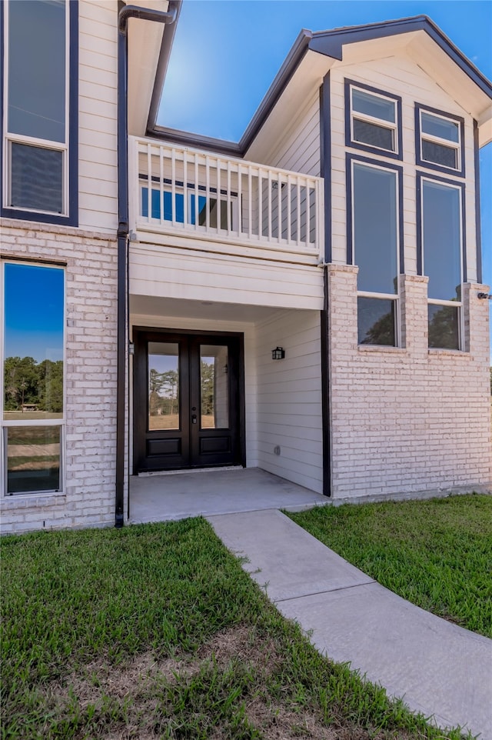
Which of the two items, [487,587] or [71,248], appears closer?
[487,587]

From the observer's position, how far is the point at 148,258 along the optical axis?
14.8 ft

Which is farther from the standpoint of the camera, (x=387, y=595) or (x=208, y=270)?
(x=208, y=270)

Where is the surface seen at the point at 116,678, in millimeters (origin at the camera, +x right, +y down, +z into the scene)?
(-663, 1580, 1977)

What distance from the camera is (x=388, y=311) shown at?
5715mm

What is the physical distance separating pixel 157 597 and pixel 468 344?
5692 millimetres

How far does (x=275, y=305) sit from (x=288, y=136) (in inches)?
128

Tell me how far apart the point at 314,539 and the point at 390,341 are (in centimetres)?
317

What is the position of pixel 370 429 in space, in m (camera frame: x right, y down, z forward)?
(1.71, 0.82, 5.30)

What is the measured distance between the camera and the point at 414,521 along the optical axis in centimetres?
439

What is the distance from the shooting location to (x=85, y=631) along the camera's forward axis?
231cm

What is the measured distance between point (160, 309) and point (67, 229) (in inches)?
85.5

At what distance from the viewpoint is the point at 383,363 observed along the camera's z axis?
17.9ft

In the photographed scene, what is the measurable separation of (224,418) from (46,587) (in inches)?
182

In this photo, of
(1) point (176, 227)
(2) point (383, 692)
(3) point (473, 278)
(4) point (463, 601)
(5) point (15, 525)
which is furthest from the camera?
(3) point (473, 278)

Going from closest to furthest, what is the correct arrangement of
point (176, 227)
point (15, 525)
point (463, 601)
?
point (463, 601), point (15, 525), point (176, 227)

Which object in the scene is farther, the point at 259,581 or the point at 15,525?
the point at 15,525

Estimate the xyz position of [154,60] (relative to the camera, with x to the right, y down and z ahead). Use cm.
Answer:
(-116, -394, 491)

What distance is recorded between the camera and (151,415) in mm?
6758

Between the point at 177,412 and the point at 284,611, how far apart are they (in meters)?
4.63

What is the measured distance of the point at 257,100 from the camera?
6855 millimetres

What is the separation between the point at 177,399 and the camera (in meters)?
6.95

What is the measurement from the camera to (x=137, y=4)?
14.0 ft
